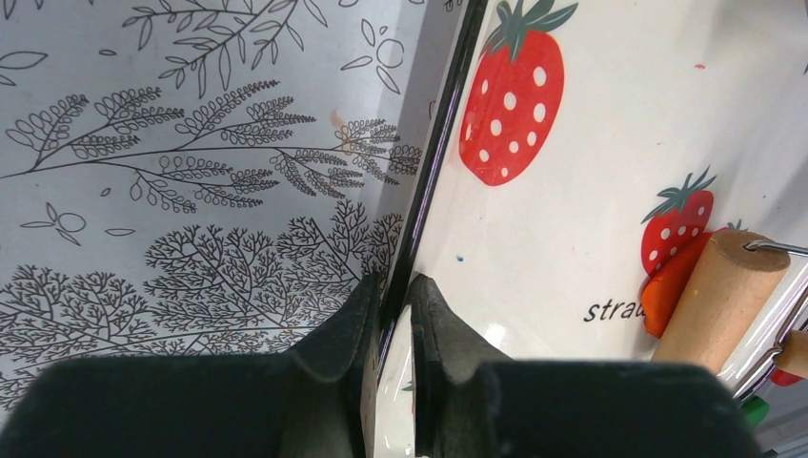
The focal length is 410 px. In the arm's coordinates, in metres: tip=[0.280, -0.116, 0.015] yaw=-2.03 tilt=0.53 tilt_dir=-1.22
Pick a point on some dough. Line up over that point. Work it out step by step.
Dough: pixel (671, 286)
Where the gripper would land: (394, 275)
Gap right in the picture ~ 0.156 m
Gap up in the picture ~ -0.041 m
Picture right, in the arm's axes = (cos(yaw), sin(yaw)) = (cos(-2.03), sin(-2.03)) = (-0.443, -0.896)
Picture up, in the arm's axes = (-sin(yaw), cos(yaw)) = (0.896, -0.443)
Move = gap right * picture right + gap up * picture up = 0.156 * (-0.443, -0.896) + (-0.041) * (0.896, -0.443) = (-0.106, -0.122) m
Goal = tip + move = (0.280, -0.116) + (-0.106, -0.122) = (0.174, -0.238) m
Distance to move = sqrt((-0.106)**2 + (-0.122)**2) = 0.162 m
Already lined up (within 0.02 m)? 0.162 >= 0.02, so no
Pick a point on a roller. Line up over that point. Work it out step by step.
Roller: pixel (719, 296)
Where the gripper would land: (394, 275)
Gap right in the picture ~ 0.161 m
Gap up in the picture ~ -0.035 m
Picture right, in the arm's axes = (cos(yaw), sin(yaw)) = (cos(-2.03), sin(-2.03)) = (-0.443, -0.896)
Picture up, in the arm's axes = (-sin(yaw), cos(yaw)) = (0.896, -0.443)
Move = gap right * picture right + gap up * picture up = 0.161 * (-0.443, -0.896) + (-0.035) * (0.896, -0.443) = (-0.103, -0.129) m
Goal = tip + move = (0.280, -0.116) + (-0.103, -0.129) = (0.177, -0.245) m
Distance to move = sqrt((-0.103)**2 + (-0.129)**2) = 0.165 m
Already lined up (within 0.02 m)? 0.165 >= 0.02, so no
